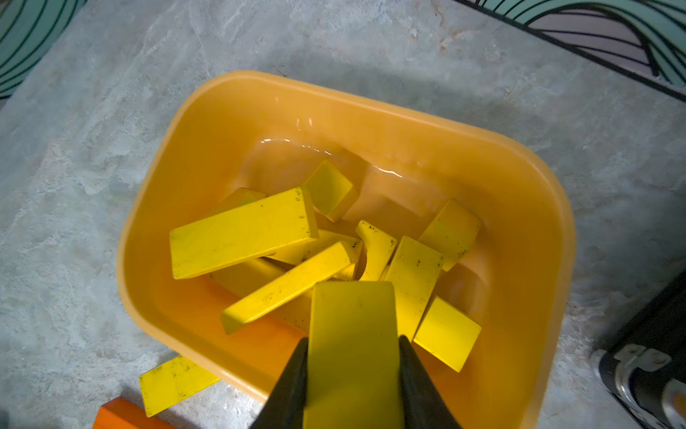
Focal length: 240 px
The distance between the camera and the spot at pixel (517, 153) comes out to thirteen centimetres.
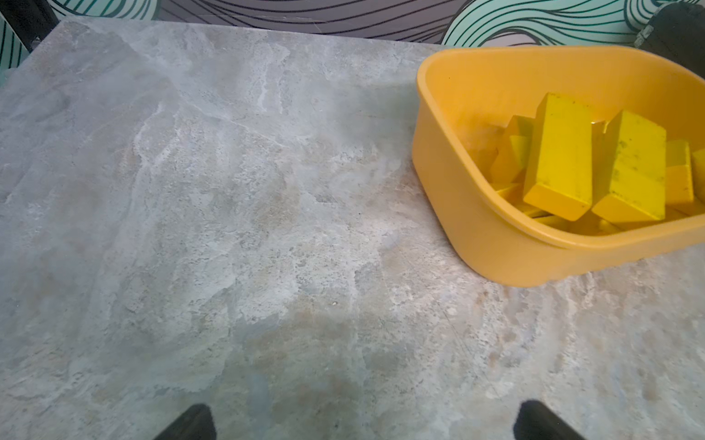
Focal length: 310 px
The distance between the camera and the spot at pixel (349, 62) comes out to thirty-two centimetres.
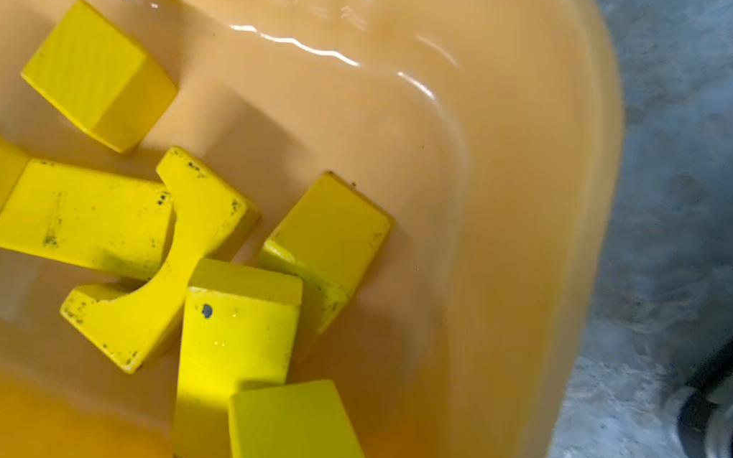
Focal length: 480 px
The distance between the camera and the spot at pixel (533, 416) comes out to ten centimetres.
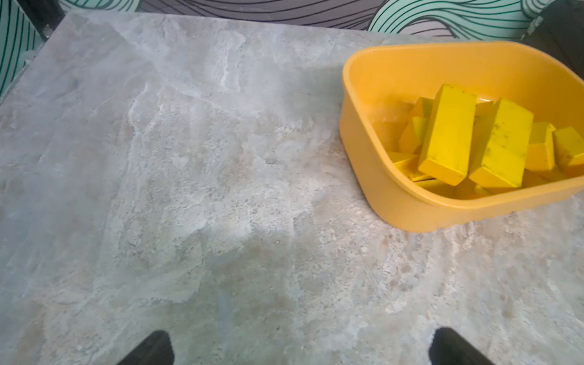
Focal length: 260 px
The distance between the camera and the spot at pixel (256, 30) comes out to thirty-five centimetres.
